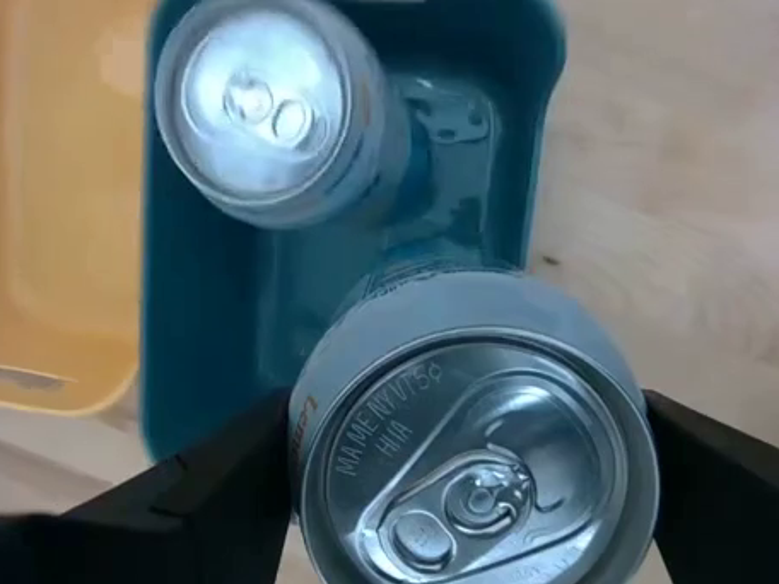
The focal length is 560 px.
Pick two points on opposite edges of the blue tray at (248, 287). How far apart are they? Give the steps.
Actual size ≈ 15.3 cm
Edge pixels: (146, 229), (528, 229)
Size in the image = 528 − 146 = 382 px
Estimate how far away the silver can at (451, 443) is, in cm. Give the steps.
Actual size ≈ 5.5 cm
Edge pixels: (291, 443), (651, 443)
Size in the image = 651 − 291 = 360 px
Distance from the camera = focal length × actual size / size in the image = 560 × 5.5 / 360 = 8.6 cm
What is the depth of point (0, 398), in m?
0.225
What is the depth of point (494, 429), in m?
0.082
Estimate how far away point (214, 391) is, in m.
0.233
